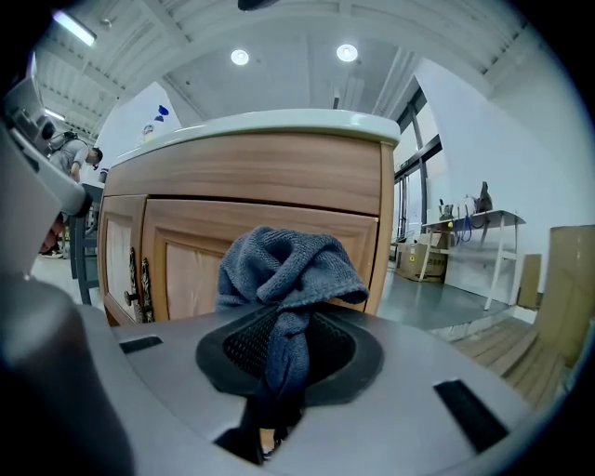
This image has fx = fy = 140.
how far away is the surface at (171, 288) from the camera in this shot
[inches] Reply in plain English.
The surface at (171, 288) is at a depth of 5.1 in.
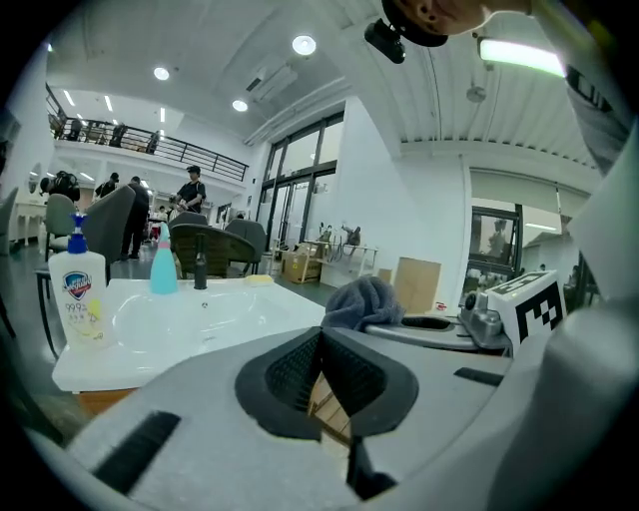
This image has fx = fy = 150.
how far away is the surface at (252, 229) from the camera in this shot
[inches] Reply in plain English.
The surface at (252, 229) is at a depth of 54.4 in.
